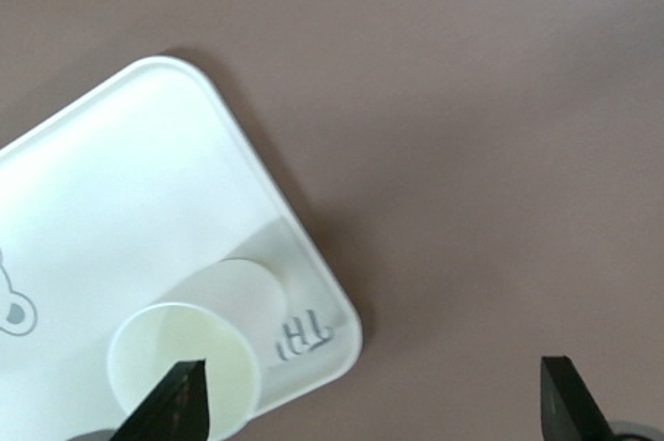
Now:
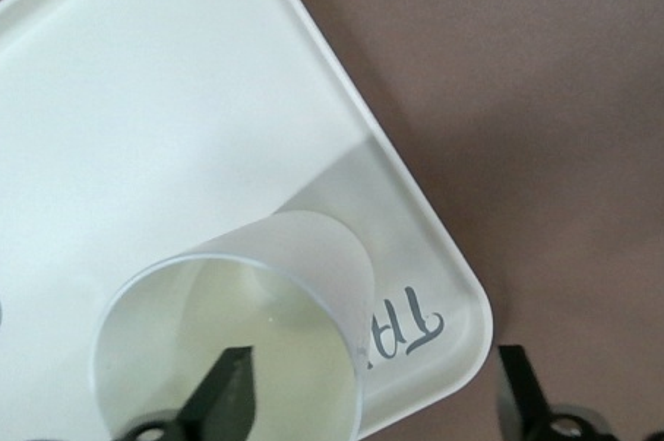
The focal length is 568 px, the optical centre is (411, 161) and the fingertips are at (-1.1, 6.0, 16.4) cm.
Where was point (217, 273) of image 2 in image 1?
[178, 310]
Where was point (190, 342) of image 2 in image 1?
[165, 343]
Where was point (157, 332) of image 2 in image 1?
[145, 342]
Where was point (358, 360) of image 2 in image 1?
[259, 360]
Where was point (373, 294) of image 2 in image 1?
[285, 313]
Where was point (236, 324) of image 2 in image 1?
[191, 337]
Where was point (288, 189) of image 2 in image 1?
[231, 245]
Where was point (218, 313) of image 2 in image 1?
[181, 330]
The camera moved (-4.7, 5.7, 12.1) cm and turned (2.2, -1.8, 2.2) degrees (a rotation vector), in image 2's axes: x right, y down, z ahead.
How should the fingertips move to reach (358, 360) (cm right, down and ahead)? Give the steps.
In image 1: (259, 360)
Lens distortion: small
Without the rotation = (259, 360) rotated by (-2.2, 1.8, -2.2) degrees = (284, 389)
Shift in x = 284 - 358 = -74 px
Pixels from centre = 284 - 411 = -127 px
Depth = (focal length × move right - pixels from centre × move ahead) / shift = (568 × (-4.7) - (-127) × 12.1) / (-74) = (-2669.6 - (-1536.7)) / (-74) = -1132.9 / (-74) = 15.3 cm
Right of the camera = (x - centre x) × depth / focal length = (358 - 411) × 15.3 / 568 = -1.4 cm
Down from the camera = (y - centre y) × depth / focal length = (360 - 161) × 15.3 / 568 = 5.4 cm
From the fingertips = (right, down, depth) - fingertips = (-1.4, 5.4, 15.3) - (-1.1, 6.0, 16.4) = (-0.3, -0.6, -1.1) cm
Is that point where the fingertips would close? yes
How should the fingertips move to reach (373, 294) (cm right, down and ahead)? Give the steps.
In image 1: (285, 313)
Lens distortion: small
Without the rotation = (285, 313) rotated by (-2.2, 1.8, -2.2) degrees = (309, 340)
Shift in x = 309 - 373 = -64 px
Pixels from centre = 309 - 411 = -102 px
Depth = (focal length × move right - pixels from centre × move ahead) / shift = (568 × (-4.7) - (-102) × 12.1) / (-64) = (-2669.6 - (-1234.2)) / (-64) = -1435.4 / (-64) = 22.4 cm
Right of the camera = (x - centre x) × depth / focal length = (373 - 411) × 22.4 / 568 = -1.5 cm
Down from the camera = (y - centre y) × depth / focal length = (294 - 161) × 22.4 / 568 = 5.2 cm
From the fingertips = (right, down, depth) - fingertips = (-1.5, 5.2, 22.4) - (-1.1, 6.0, 16.4) = (-0.4, -0.8, 6.0) cm
Is that point where the fingertips would close? no
